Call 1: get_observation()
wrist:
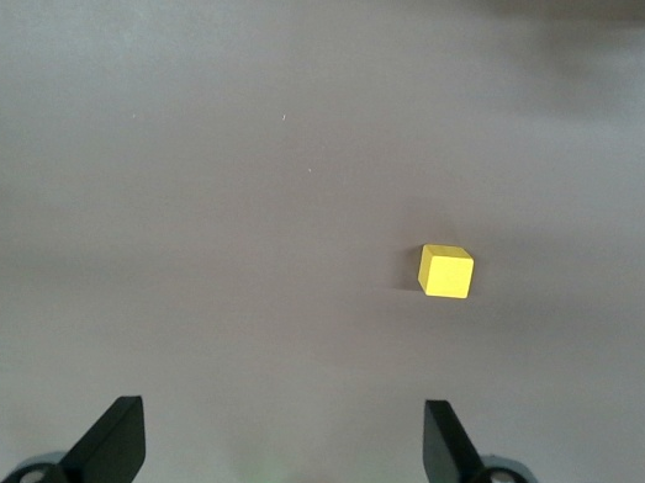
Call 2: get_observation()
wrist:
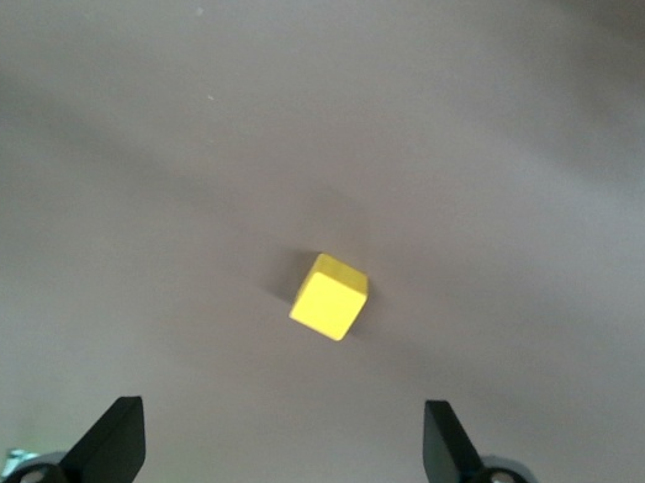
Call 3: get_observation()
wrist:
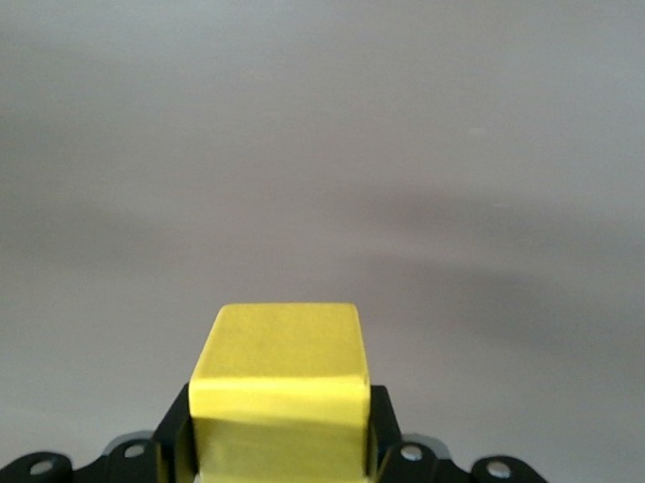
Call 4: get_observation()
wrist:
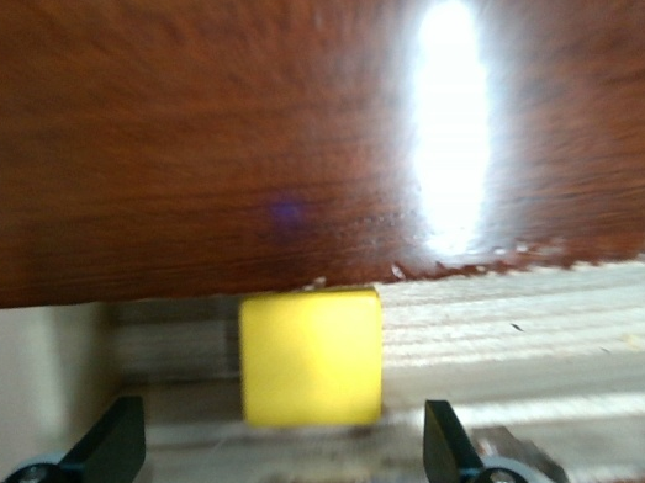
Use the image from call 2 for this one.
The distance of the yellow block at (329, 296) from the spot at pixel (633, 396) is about thirty-two centimetres.
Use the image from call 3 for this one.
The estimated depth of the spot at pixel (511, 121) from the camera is forty centimetres.
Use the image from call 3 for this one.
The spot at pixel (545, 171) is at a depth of forty-one centimetres.
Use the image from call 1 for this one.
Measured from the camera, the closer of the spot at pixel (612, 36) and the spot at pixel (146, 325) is the spot at pixel (612, 36).
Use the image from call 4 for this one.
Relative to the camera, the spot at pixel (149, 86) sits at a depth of twelve centimetres.
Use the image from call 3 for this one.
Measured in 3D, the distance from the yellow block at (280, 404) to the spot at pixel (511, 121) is thirty-five centimetres.
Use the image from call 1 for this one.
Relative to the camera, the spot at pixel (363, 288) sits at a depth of sixty-one centimetres.
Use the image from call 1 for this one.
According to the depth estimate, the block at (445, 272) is fifty-five centimetres from the camera.
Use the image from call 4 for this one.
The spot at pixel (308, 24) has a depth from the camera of twelve centimetres.
